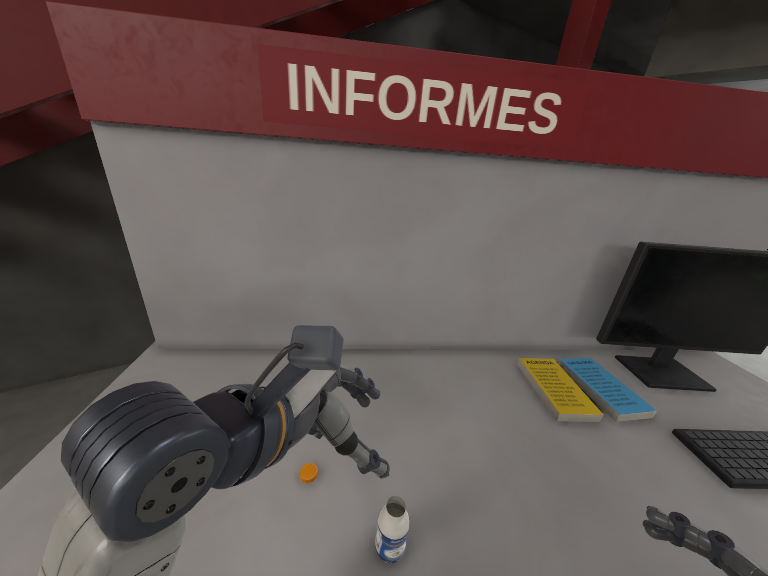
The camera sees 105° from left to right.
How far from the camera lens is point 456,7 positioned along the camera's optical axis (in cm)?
256.0

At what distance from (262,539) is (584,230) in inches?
38.84

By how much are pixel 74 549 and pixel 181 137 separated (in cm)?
72.1

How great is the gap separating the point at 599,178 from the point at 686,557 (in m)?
0.770

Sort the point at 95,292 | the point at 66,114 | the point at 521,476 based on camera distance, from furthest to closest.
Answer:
the point at 95,292 → the point at 66,114 → the point at 521,476

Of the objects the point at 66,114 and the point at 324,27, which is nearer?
the point at 66,114

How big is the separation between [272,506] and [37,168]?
2.382 meters

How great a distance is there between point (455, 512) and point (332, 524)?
0.686ft

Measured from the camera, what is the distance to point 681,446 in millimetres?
666

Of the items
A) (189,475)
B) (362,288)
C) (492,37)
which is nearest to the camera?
(189,475)

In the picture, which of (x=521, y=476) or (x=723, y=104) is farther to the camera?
(x=723, y=104)

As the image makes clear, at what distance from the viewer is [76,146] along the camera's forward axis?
171.7 centimetres

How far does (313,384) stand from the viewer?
26.6 cm

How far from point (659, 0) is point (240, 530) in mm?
4020

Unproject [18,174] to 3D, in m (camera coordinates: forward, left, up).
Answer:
(1.645, 2.047, 0.636)

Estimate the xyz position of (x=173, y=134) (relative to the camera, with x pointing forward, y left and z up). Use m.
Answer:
(0.625, 0.448, 0.327)

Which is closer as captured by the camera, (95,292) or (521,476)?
(521,476)

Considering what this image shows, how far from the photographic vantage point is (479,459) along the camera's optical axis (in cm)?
60.1

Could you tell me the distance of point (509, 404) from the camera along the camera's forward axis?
2.441 ft

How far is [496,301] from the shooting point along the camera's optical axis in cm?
87.9

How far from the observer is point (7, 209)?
1673 millimetres

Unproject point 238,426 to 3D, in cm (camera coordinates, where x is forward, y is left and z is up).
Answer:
(18.8, 9.3, -8.9)

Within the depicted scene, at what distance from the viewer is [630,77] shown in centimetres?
64.5
